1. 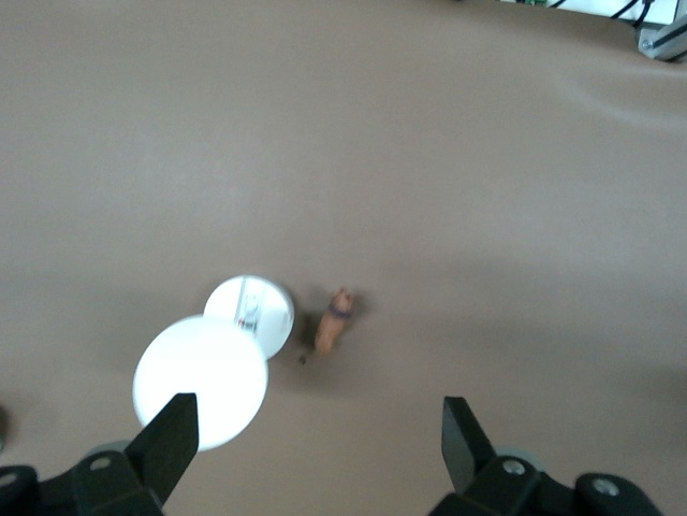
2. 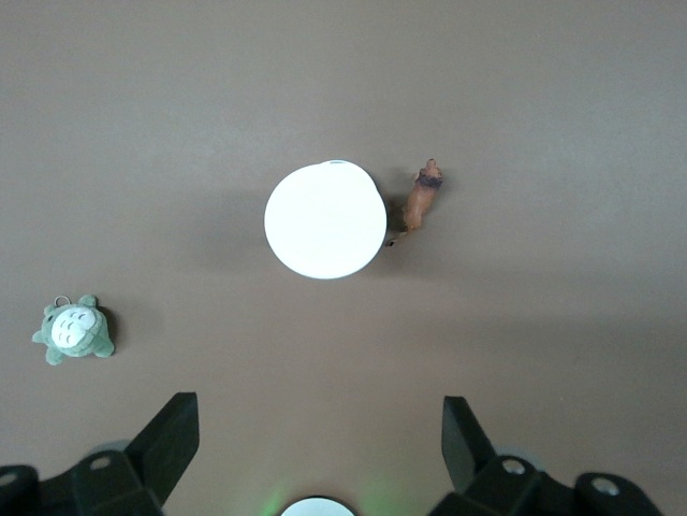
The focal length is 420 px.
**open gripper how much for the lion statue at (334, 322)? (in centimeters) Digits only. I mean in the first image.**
3.3

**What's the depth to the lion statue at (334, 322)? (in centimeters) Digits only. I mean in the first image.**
52.8

